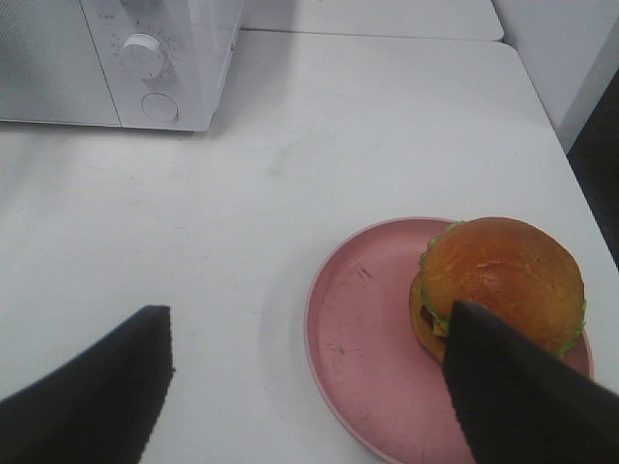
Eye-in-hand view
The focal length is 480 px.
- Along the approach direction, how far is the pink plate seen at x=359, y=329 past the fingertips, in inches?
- Only counting the approach direction, the pink plate seen at x=359, y=329 is forward of the fingertip plane by 8.5 inches.
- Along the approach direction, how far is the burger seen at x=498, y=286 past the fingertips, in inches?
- Only counting the approach direction, the burger seen at x=498, y=286 is forward of the fingertip plane by 5.7 inches.
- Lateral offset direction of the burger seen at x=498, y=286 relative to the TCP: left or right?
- To reach the burger seen at x=498, y=286, the hand has to go right.
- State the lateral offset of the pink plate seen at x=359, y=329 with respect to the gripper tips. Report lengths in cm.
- To line the gripper up with the pink plate seen at x=359, y=329, it needs to move 4.3 centimetres to the right.
